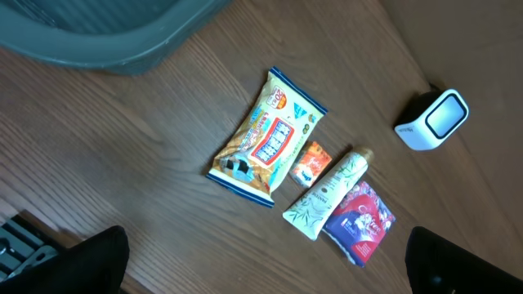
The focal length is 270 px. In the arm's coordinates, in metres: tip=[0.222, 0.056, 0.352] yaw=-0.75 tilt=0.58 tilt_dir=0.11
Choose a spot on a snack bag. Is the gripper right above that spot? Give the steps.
Snack bag: pixel (253, 162)
Spot straight below the gripper: (172, 162)
Error right in the image: about 0.134 m
Error up in the image: about -0.001 m
Image right, in the arm's axes = (cos(yaw), sin(yaw)) = (cos(-0.75), sin(-0.75)) = (0.732, -0.682)
Image up, in the arm's axes = (-sin(yaw), cos(yaw)) = (0.682, 0.732)
Move = error right * image right + error up * image up = 0.134 * (0.732, -0.682) + (-0.001) * (0.682, 0.732) = (0.097, -0.092) m
New position = tip + move = (0.222, 0.056) + (0.097, -0.092) = (0.319, -0.036) m
Distance to move = sqrt(0.097^2 + (-0.092)^2) = 0.134 m
Lined up (within 0.02 m)? 0.134 >= 0.02, so no
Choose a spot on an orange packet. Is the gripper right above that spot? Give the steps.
Orange packet: pixel (311, 163)
Spot straight below the gripper: (172, 162)
Error right in the image: about 0.243 m
Error up in the image: about -0.006 m
Image right, in the arm's axes = (cos(yaw), sin(yaw)) = (cos(-0.75), sin(-0.75)) = (0.732, -0.682)
Image up, in the arm's axes = (-sin(yaw), cos(yaw)) = (0.682, 0.732)
Move = error right * image right + error up * image up = 0.243 * (0.732, -0.682) + (-0.006) * (0.682, 0.732) = (0.174, -0.170) m
New position = tip + move = (0.222, 0.056) + (0.174, -0.170) = (0.396, -0.114) m
Distance to move = sqrt(0.174^2 + (-0.170)^2) = 0.243 m
Lined up (within 0.02 m)? 0.243 >= 0.02, so no
